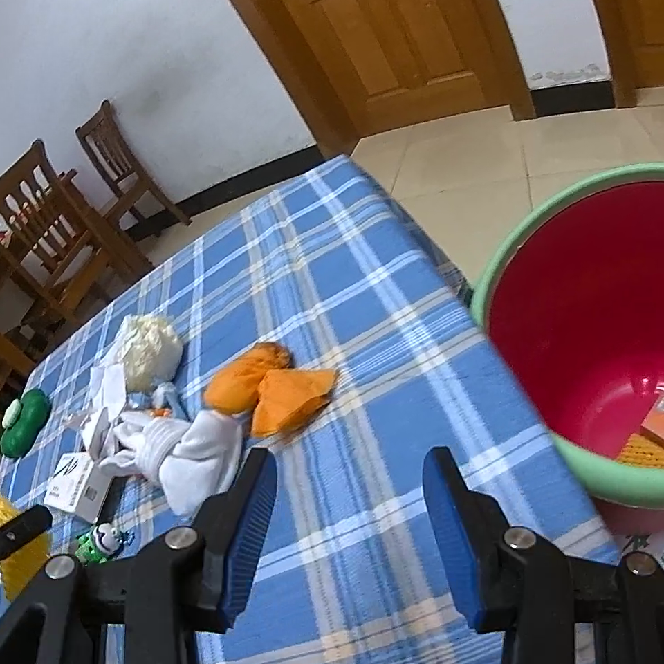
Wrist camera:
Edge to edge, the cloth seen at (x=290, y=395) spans 37 mm.
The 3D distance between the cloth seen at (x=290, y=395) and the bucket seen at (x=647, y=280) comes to 327 mm.
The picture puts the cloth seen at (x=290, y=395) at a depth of 218 mm.
